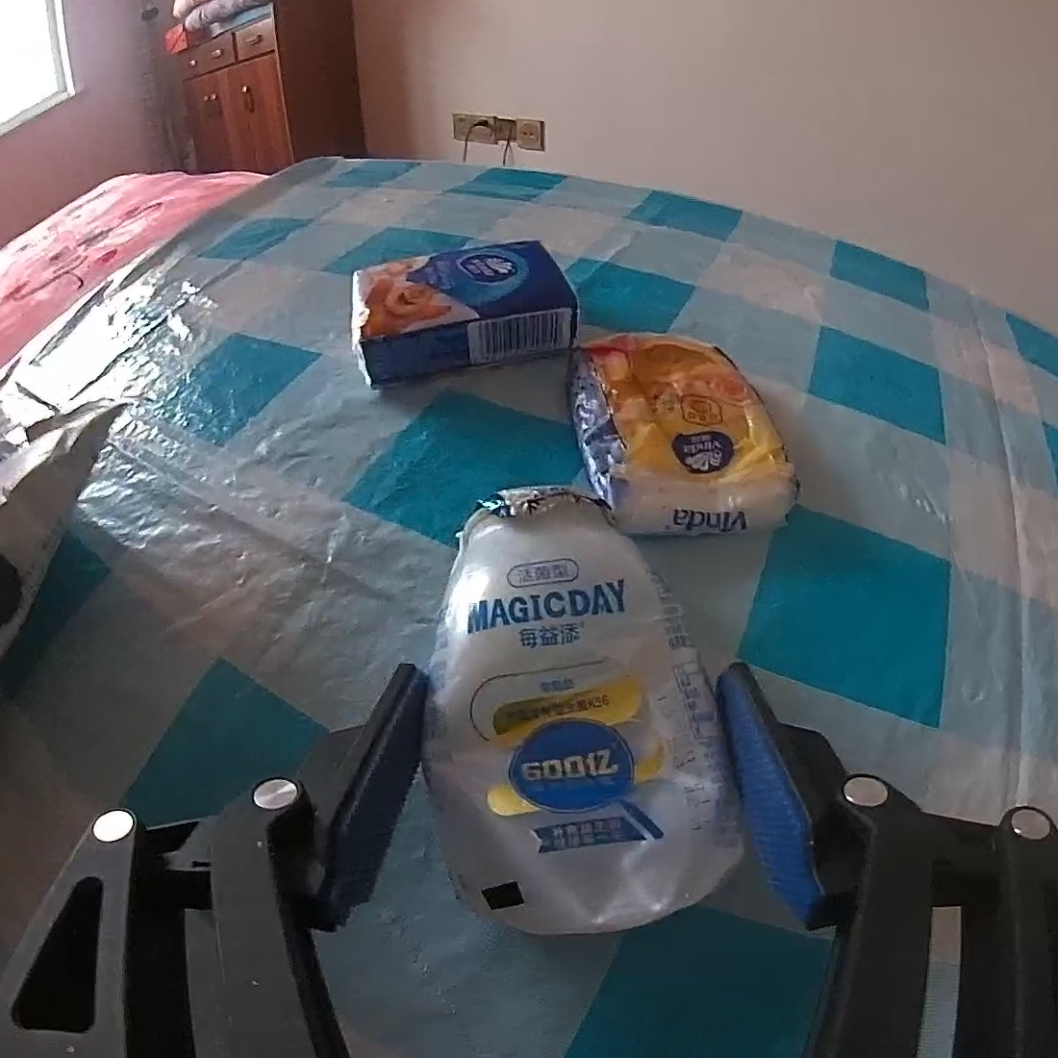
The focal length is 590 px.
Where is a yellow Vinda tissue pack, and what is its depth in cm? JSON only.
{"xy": [680, 448], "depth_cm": 16.0}
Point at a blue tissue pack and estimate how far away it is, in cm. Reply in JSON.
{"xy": [464, 309], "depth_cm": 17.9}
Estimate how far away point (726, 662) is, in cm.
13.3
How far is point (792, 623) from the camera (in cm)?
14.0
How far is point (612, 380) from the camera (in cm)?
17.4
